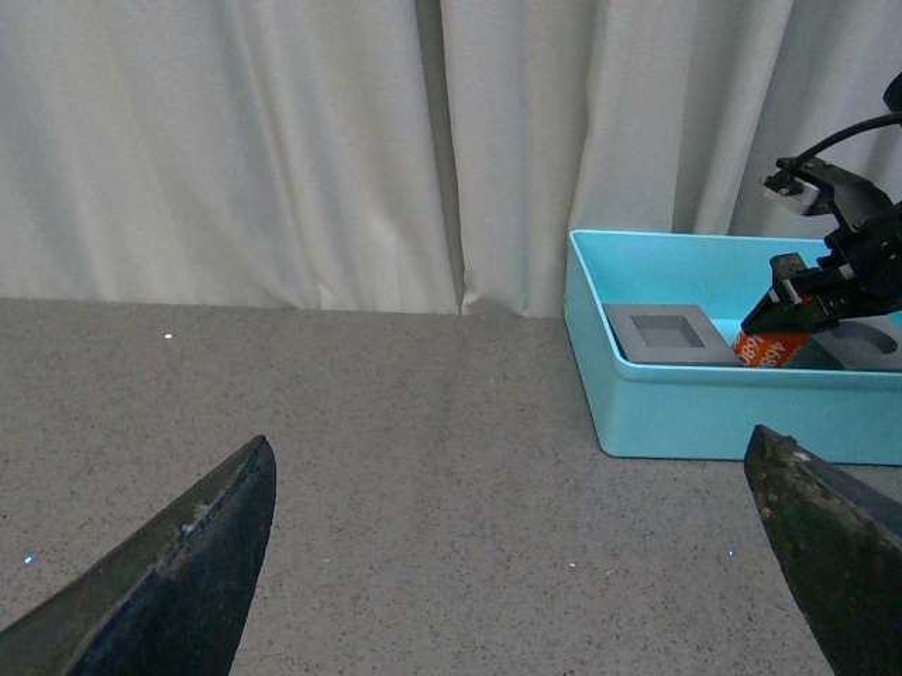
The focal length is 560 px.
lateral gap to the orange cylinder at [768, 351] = right: 0.255 m
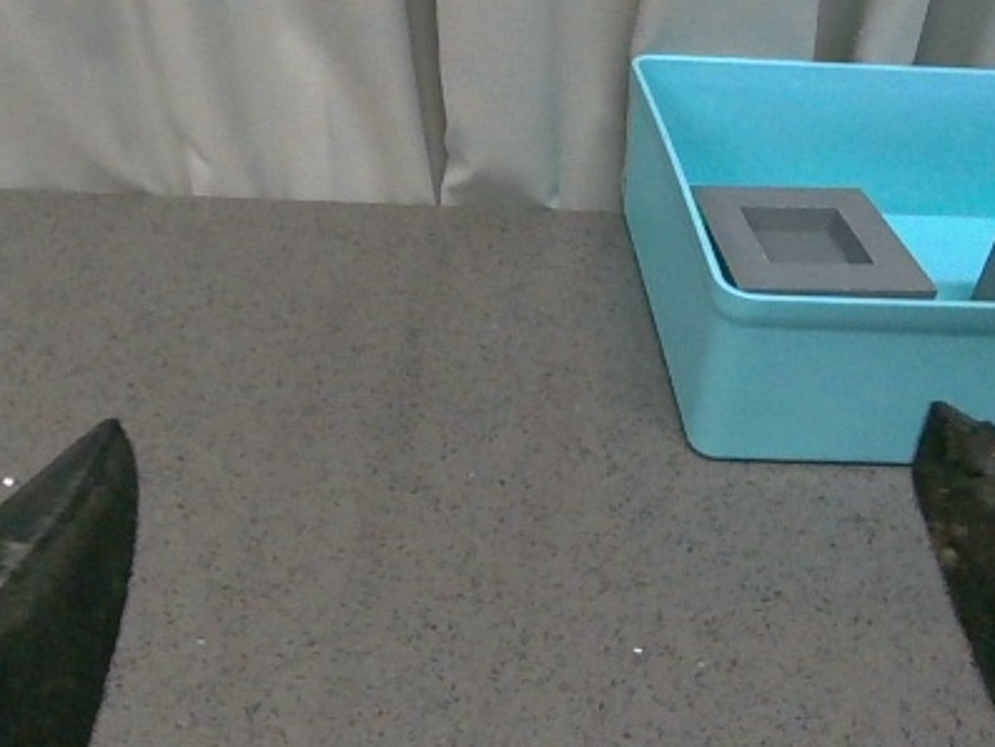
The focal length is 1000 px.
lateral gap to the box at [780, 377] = right: 0.144 m
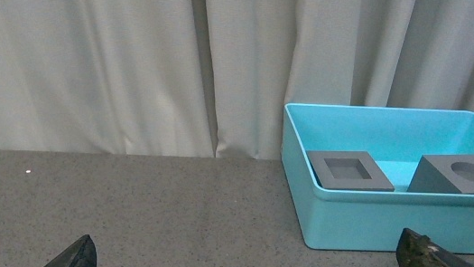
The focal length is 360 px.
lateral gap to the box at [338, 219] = right: 0.144 m
